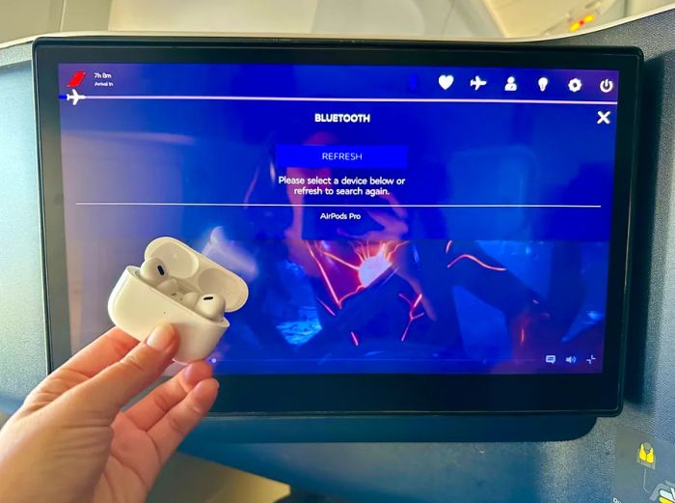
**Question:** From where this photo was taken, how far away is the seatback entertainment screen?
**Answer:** The camera is 546 millimetres from the seatback entertainment screen.

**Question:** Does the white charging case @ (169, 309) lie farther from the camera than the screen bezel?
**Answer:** Nope

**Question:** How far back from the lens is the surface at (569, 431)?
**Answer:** Depth: 613 millimetres.

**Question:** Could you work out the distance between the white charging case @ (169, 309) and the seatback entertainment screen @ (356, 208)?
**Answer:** Roughly 140 millimetres in a straight line.

